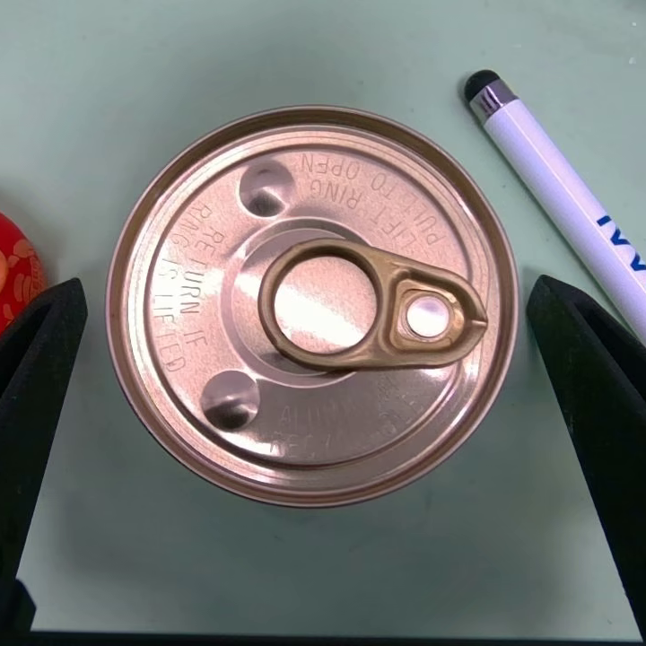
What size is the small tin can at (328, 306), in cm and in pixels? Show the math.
Physical size ≈ 7.0 cm
Edges: (107, 306), (518, 306)
Size in the image = 518 - 107 = 411 px
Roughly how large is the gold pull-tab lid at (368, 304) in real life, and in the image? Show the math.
Physical size ≈ 3.6 cm
Edges: (258, 304), (482, 304)
Size in the image = 482 - 258 = 224 px
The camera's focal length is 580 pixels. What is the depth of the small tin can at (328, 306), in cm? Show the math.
Distance = focal length * physical size / size in the image = 580 * 7.0 / 411 = 9.9 cm
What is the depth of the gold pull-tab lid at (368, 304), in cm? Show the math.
Distance = focal length * physical size / size in the image = 580 * 3.6 / 224 = 9.3 cm
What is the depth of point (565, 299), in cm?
10.4
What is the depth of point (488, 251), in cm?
9.9
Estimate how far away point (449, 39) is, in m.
0.140
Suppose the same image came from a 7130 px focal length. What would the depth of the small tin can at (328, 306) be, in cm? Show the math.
Distance = focal length * physical size / size in the image = 7130 * 7.0 / 411 = 121.4 cm
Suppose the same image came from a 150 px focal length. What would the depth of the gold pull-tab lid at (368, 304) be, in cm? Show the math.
Distance = focal length * physical size / size in the image = 150 * 3.6 / 224 = 2.4 cm
